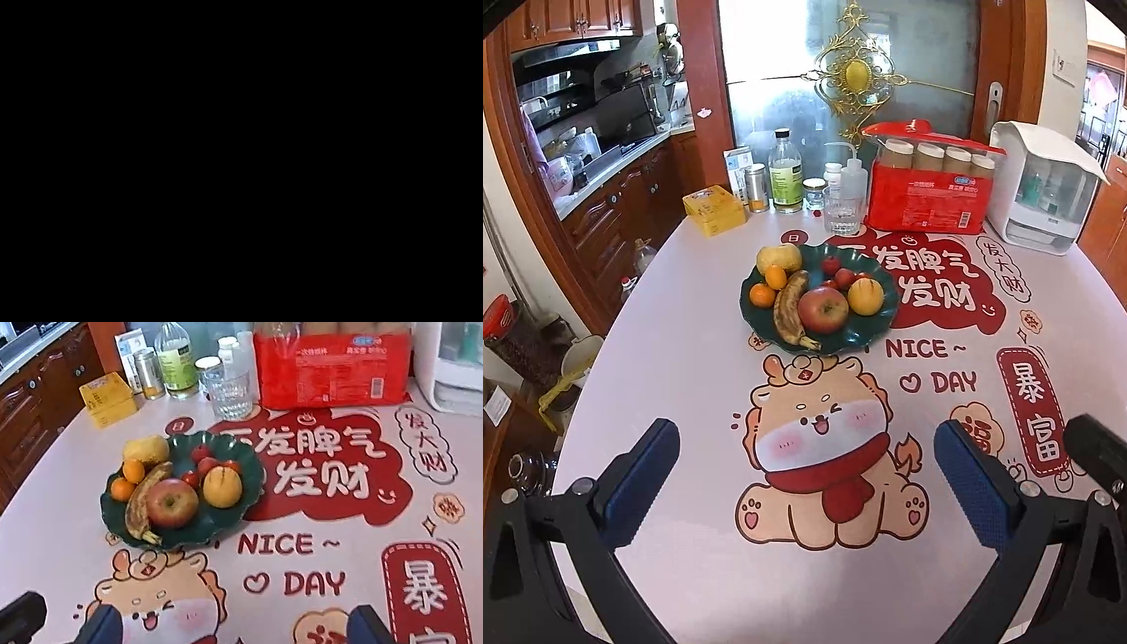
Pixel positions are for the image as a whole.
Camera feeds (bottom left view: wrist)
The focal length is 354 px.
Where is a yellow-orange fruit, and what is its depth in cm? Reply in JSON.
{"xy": [222, 486], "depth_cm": 45.0}
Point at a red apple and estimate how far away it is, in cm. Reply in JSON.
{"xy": [172, 503], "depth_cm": 44.1}
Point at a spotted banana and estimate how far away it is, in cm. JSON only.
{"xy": [141, 501], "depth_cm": 46.9}
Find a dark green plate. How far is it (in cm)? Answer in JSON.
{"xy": [222, 521], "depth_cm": 46.2}
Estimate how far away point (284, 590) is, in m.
0.391
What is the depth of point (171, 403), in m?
0.732
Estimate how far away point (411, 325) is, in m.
0.505
